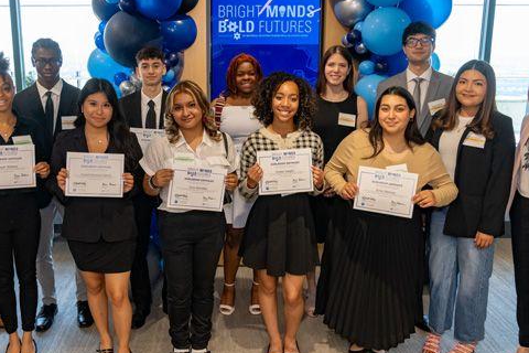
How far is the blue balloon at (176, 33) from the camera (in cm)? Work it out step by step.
Edge pixels: (160, 33), (197, 33)
Real size ≈ 27.8 cm
Size in pixels = 197 - 160 = 37 px
Focal length ≈ 530 px
Distance from the camera = focal length × real size / size in pixels = 530 × 27.8 / 37 = 398.2 cm
